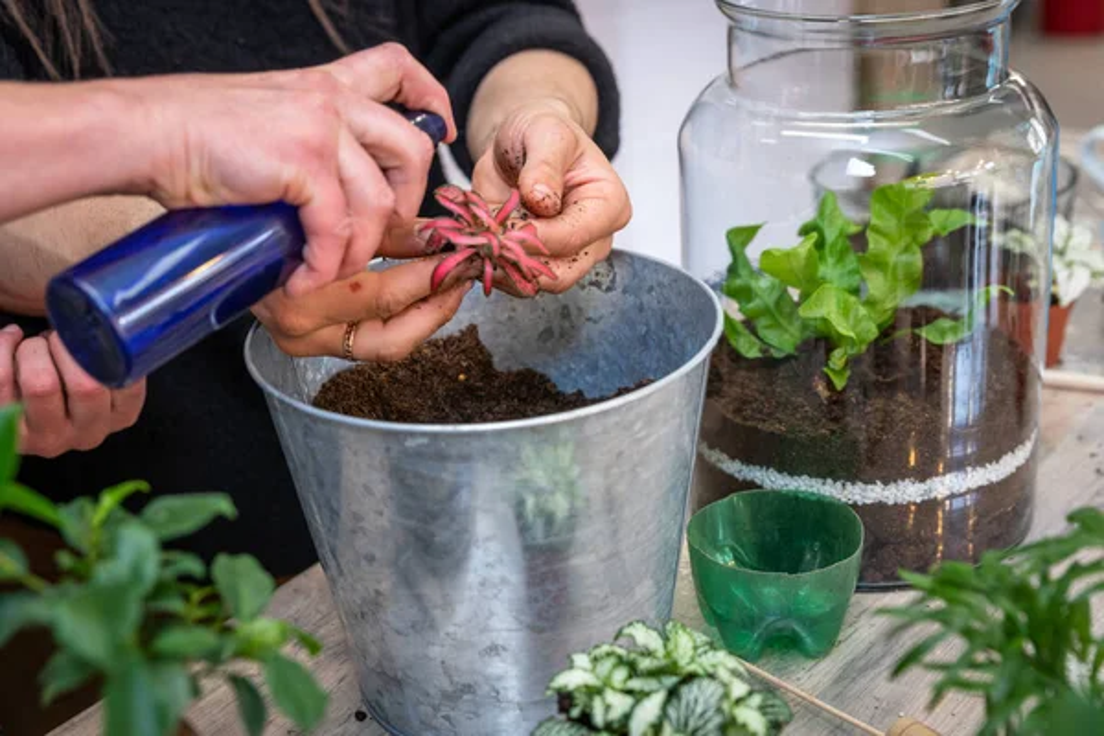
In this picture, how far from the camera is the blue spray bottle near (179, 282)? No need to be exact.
~79 cm.
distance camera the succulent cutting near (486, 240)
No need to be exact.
~95 cm.
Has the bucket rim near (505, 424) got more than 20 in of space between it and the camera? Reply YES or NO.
YES.
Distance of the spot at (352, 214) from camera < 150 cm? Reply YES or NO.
YES.
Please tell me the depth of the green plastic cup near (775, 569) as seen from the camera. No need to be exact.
~104 cm.
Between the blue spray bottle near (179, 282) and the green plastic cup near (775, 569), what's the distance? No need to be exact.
~42 cm.
